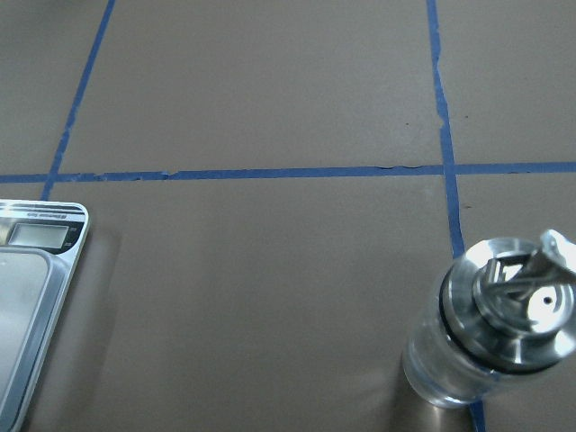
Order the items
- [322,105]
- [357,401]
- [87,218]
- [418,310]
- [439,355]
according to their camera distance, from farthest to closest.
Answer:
[322,105]
[87,218]
[418,310]
[357,401]
[439,355]

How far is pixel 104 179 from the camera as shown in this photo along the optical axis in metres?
0.42

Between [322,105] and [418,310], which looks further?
[322,105]

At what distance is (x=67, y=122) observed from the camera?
1.517 feet

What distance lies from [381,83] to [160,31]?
27.9 cm

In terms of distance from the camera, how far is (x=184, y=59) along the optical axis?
480 mm

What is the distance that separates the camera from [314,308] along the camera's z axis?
0.33 meters

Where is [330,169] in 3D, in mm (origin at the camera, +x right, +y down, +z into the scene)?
(39, -42, 389)

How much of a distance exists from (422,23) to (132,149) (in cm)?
33.9

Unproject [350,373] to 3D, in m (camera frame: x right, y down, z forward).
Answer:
(0.046, 0.118, 0.309)

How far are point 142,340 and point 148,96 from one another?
0.875 feet

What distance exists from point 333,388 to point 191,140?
27.2 cm

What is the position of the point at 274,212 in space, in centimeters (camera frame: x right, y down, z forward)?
(-1.4, -0.2, 37.7)

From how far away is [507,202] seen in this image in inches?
13.79

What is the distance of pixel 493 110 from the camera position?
1.287 feet

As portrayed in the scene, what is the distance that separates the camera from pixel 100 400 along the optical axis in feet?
1.07

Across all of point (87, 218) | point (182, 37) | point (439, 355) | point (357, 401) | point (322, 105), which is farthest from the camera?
point (182, 37)

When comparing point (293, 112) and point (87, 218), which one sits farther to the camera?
point (293, 112)

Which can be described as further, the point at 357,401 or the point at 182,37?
the point at 182,37

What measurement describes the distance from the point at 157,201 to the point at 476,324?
31.1 centimetres

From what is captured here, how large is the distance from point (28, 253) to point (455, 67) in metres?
0.44

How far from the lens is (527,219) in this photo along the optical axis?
34.1cm

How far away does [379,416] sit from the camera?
0.29 m
